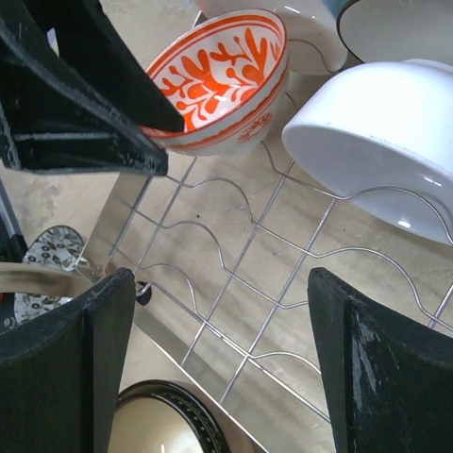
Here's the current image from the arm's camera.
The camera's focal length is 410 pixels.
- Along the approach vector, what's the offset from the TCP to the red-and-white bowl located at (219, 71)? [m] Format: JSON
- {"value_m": 0.204}
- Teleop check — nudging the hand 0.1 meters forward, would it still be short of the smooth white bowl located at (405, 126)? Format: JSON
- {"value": false}
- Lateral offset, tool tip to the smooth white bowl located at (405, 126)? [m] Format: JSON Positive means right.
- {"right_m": 0.077}
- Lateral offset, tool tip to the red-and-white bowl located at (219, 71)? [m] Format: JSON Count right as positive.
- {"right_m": -0.003}
